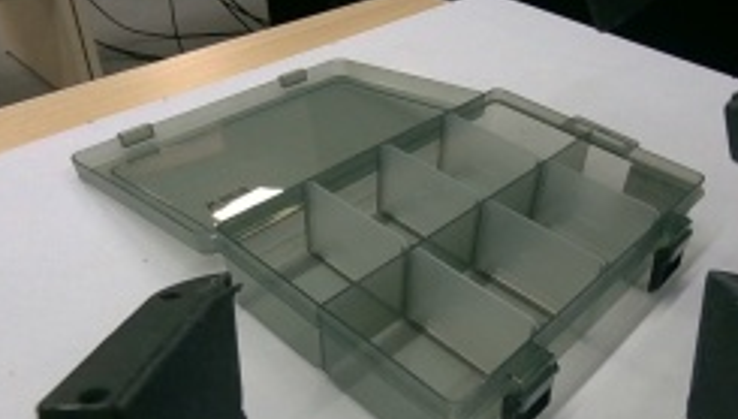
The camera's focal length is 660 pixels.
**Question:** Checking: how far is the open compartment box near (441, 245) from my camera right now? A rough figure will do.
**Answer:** 11 inches.

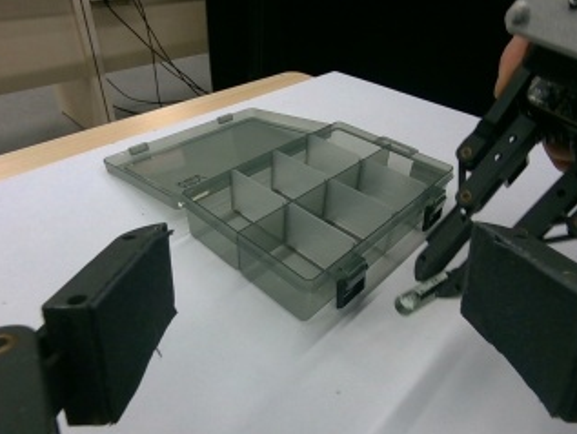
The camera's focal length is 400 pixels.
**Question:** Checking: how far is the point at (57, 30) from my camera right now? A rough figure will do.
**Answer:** 55 inches.

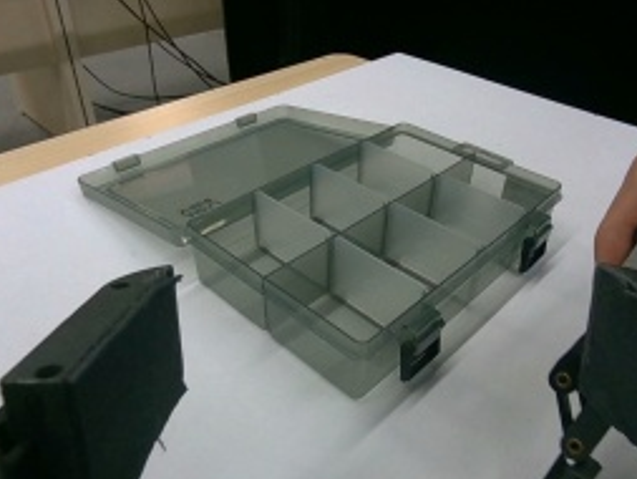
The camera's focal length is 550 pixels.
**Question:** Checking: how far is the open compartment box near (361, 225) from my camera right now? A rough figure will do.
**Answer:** 12 inches.

